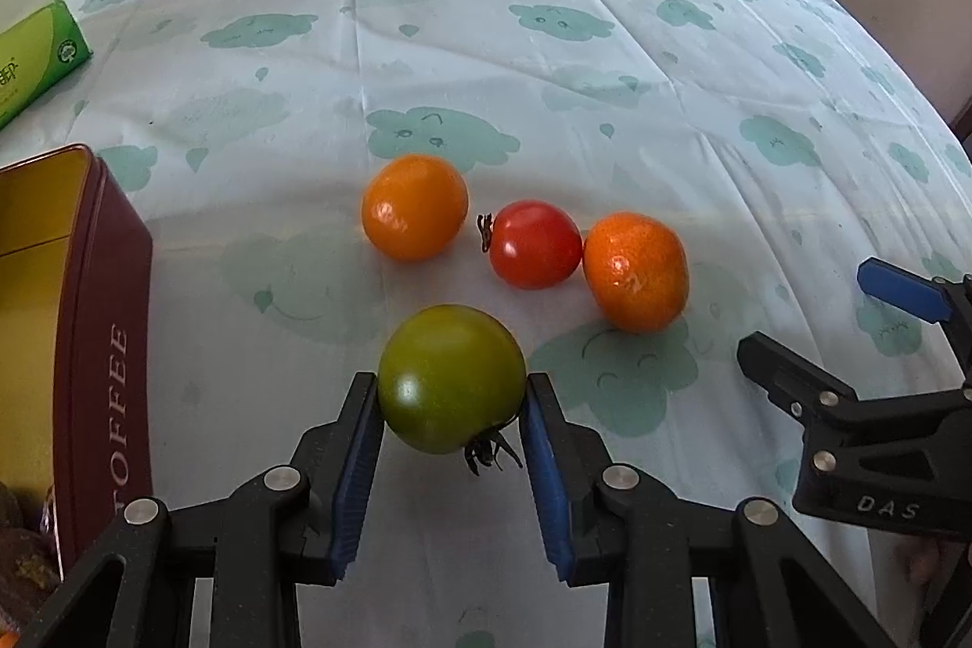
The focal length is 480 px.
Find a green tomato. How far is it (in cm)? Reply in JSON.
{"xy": [452, 378], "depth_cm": 10.1}
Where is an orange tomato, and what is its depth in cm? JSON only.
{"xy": [415, 207], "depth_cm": 15.2}
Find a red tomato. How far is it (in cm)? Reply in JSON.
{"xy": [534, 245], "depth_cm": 15.2}
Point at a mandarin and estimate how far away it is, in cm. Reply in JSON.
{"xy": [636, 272], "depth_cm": 13.9}
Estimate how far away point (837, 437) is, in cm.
10.0
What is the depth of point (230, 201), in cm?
18.0
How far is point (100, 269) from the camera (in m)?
0.120
